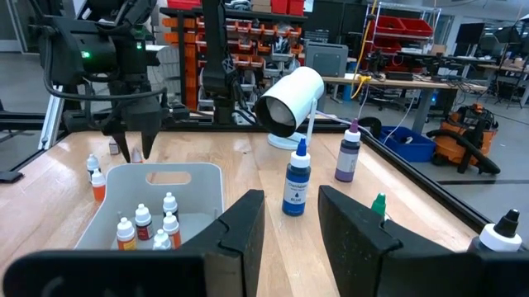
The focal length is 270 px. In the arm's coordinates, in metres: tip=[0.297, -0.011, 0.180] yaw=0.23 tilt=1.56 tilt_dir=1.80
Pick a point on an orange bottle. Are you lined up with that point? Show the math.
Orange bottle: at (97, 177)
Spot straight below the gripper: below the picture
Error right in the picture ≈ -0.242 m
Error up in the picture ≈ 0.237 m
Picture right, in the arm's axes = (cos(yaw), sin(yaw)) = (cos(0.23), sin(0.23)) = (0.974, 0.228)
Picture up, in the arm's axes = (-sin(yaw), cos(yaw)) = (-0.228, 0.974)
Move = error right × picture right + error up × picture up = -0.242 × (0.974, 0.228) + 0.237 × (-0.228, 0.974) = (-0.290, 0.176) m
Target = tip + move = (0.297, -0.011) + (-0.290, 0.176) = (0.007, 0.165) m
Distance to move = √((-0.290)² + 0.176²) = 0.339 m
Lined up (within 0.02 m)? 0.339 ≥ 0.02, so no
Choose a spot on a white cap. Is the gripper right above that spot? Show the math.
White cap: at (126, 229)
Spot straight below the gripper: below the picture
Error right in the picture ≈ -0.157 m
Error up in the picture ≈ 0.141 m
Picture right, in the arm's axes = (cos(yaw), sin(yaw)) = (cos(0.23), sin(0.23)) = (0.974, 0.228)
Picture up, in the arm's axes = (-sin(yaw), cos(yaw)) = (-0.228, 0.974)
Move = error right × picture right + error up × picture up = -0.157 × (0.974, 0.228) + 0.141 × (-0.228, 0.974) = (-0.185, 0.102) m
Target = tip + move = (0.297, -0.011) + (-0.185, 0.102) = (0.112, 0.091) m
Distance to move = √((-0.185)² + 0.102²) = 0.211 m
Lined up (within 0.02 m)? 0.211 ≥ 0.02, so no
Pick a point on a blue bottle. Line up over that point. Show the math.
Blue bottle: at (298, 167)
Spot straight below the gripper: below the picture
Error right in the picture ≈ 0.036 m
Error up in the picture ≈ 0.227 m
Picture right, in the arm's axes = (cos(yaw), sin(yaw)) = (cos(0.23), sin(0.23)) = (0.974, 0.228)
Picture up, in the arm's axes = (-sin(yaw), cos(yaw)) = (-0.228, 0.974)
Move = error right × picture right + error up × picture up = 0.036 × (0.974, 0.228) + 0.227 × (-0.228, 0.974) = (-0.017, 0.229) m
Target = tip + move = (0.297, -0.011) + (-0.017, 0.229) = (0.280, 0.218) m
Distance to move = √((-0.017)² + 0.229²) = 0.230 m
Lined up before moving (within 0.02 m)? 0.230 ≥ 0.02, so no
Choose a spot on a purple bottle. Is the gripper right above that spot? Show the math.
Purple bottle: at (350, 147)
Spot straight below the gripper: below the picture
Error right in the picture ≈ 0.135 m
Error up in the picture ≈ 0.331 m
Picture right, in the arm's axes = (cos(yaw), sin(yaw)) = (cos(0.23), sin(0.23)) = (0.974, 0.228)
Picture up, in the arm's axes = (-sin(yaw), cos(yaw)) = (-0.228, 0.974)
Move = error right × picture right + error up × picture up = 0.135 × (0.974, 0.228) + 0.331 × (-0.228, 0.974) = (0.056, 0.353) m
Target = tip + move = (0.297, -0.011) + (0.056, 0.353) = (0.353, 0.342) m
Distance to move = √(0.056² + 0.353²) = 0.357 m
Lined up (within 0.02 m)? 0.357 ≥ 0.02, so no
